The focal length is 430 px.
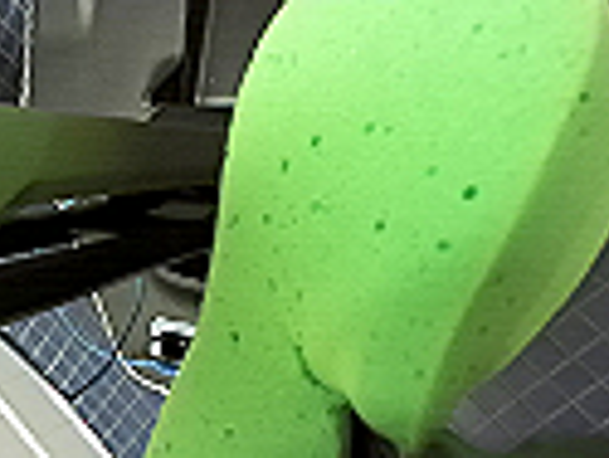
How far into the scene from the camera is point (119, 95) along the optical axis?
0.478 m

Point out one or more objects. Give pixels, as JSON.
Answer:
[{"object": "sponge", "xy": [421, 221]}]

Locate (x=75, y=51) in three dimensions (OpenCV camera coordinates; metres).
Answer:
(-0.268, -0.208, 0.498)

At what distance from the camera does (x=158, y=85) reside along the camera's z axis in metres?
0.436

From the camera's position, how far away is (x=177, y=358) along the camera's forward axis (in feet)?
1.521

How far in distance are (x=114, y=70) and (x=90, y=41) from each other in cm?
5.2

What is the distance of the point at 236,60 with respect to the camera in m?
0.467

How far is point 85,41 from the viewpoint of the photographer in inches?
19.40

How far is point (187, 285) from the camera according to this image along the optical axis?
0.435 meters

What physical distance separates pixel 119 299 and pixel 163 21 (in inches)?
12.20

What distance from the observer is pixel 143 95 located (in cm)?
45.6

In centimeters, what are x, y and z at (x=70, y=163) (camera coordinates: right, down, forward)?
(-8.7, -2.4, 15.8)

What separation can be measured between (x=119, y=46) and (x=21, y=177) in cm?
39.9

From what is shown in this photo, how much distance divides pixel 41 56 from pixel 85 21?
0.255ft

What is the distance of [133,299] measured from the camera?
48.0cm
